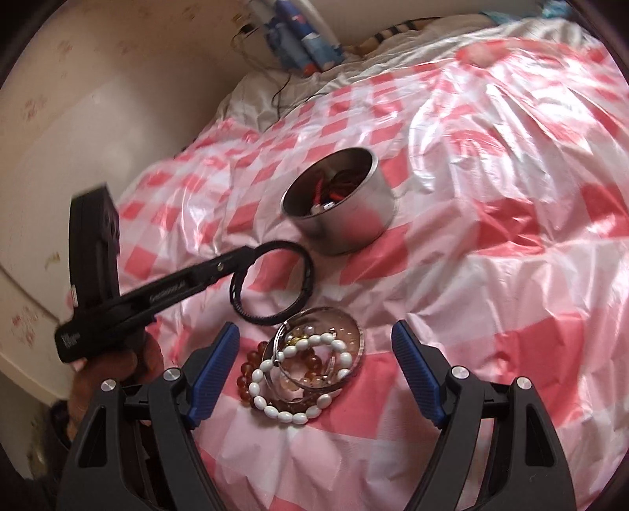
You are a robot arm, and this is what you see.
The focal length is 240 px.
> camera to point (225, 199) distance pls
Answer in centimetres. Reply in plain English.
Depth: 45.0 cm.
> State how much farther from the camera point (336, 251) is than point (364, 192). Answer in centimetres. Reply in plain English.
Point (336, 251) is 3.6 cm farther back.
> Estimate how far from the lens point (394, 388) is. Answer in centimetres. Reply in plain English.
Somewhere near 11.0 cm.
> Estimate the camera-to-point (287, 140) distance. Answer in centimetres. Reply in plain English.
The camera is 47.3 cm from point (287, 140).
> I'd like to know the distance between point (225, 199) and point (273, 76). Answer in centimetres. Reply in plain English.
65.1 cm
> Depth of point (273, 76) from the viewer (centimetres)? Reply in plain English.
It's about 71.5 cm away.
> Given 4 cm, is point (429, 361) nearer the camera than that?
No
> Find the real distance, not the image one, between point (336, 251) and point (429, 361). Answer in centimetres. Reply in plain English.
The distance is about 13.9 cm.
